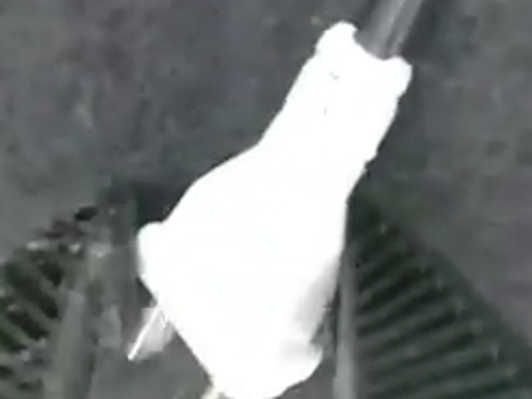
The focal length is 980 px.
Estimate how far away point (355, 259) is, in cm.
11.0
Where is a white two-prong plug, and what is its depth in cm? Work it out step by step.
Position in the image: (257, 252)
Opposite edges: (179, 203), (341, 254)
Size in the image = √((341 - 179)² + (254 - 203)²) = 170 px
True size ≈ 2.0 cm
Distance from the camera = focal length · true size / size in the image = 980 · 2.0 / 170 = 11.5 cm
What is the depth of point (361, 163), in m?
0.112
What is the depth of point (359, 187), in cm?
12.0
